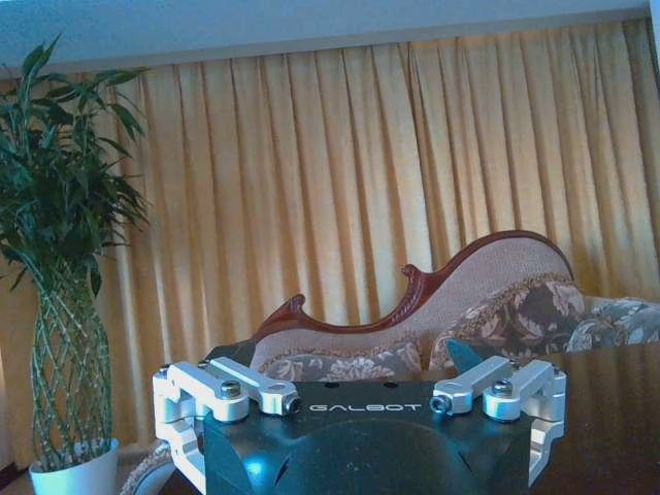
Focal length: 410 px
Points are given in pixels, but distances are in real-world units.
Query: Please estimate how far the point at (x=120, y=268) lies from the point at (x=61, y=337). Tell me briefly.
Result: Around 74 cm.
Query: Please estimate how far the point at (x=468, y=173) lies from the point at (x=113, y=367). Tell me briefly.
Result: Around 251 cm.
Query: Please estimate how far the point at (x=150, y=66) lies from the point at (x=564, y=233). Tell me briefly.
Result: Around 282 cm.
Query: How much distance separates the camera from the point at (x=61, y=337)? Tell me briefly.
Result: About 179 cm.
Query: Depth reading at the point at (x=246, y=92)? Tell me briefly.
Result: The camera is 253 cm from the point at (x=246, y=92).
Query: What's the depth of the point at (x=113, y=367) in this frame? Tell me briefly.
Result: The point at (x=113, y=367) sits about 245 cm away.
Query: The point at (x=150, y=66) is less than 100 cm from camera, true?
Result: No
